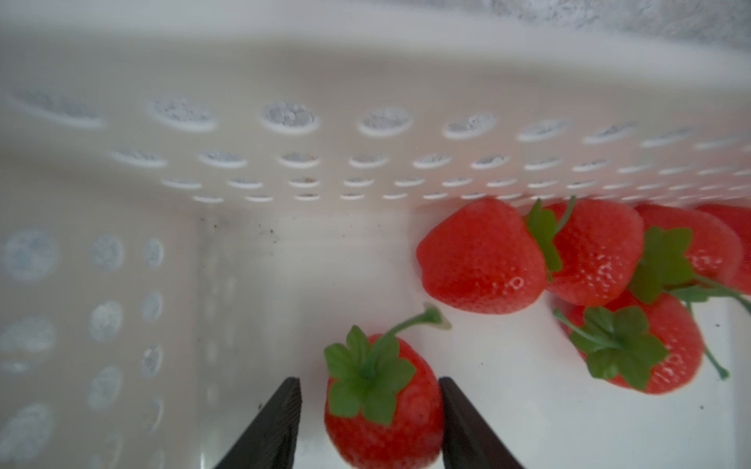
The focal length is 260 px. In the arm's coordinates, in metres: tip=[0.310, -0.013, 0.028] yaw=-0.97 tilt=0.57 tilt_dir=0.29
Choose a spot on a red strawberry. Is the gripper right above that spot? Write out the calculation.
Red strawberry: at (598, 243)
Spot straight below the gripper: (369, 387)
Error right in the picture: about 0.079 m
Error up in the picture: about 0.049 m
Picture right, in the arm's axes = (cos(yaw), sin(yaw)) = (cos(-0.97), sin(-0.97)) = (0.565, -0.825)
Picture up, in the arm's axes = (-sin(yaw), cos(yaw)) = (0.825, 0.565)
Move = error right * picture right + error up * picture up = 0.079 * (0.565, -0.825) + 0.049 * (0.825, 0.565) = (0.085, -0.037) m
Goal = tip + move = (0.310, -0.013) + (0.085, -0.037) = (0.395, -0.050) m
Distance to move = sqrt(0.085^2 + (-0.037)^2) = 0.093 m
Lined up (within 0.02 m)? 0.093 >= 0.02, so no
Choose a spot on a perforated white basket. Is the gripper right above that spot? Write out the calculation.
Perforated white basket: at (238, 152)
Spot straight below the gripper: (369, 387)
Error right in the picture: about -0.035 m
Error up in the picture: about 0.065 m
Picture right, in the arm's axes = (cos(yaw), sin(yaw)) = (cos(-0.97), sin(-0.97)) = (0.565, -0.825)
Picture up, in the arm's axes = (-sin(yaw), cos(yaw)) = (0.825, 0.565)
Move = error right * picture right + error up * picture up = -0.035 * (0.565, -0.825) + 0.065 * (0.825, 0.565) = (0.034, 0.066) m
Goal = tip + move = (0.310, -0.013) + (0.034, 0.066) = (0.344, 0.053) m
Distance to move = sqrt(0.034^2 + 0.066^2) = 0.074 m
Lined up (within 0.02 m)? 0.074 >= 0.02, so no
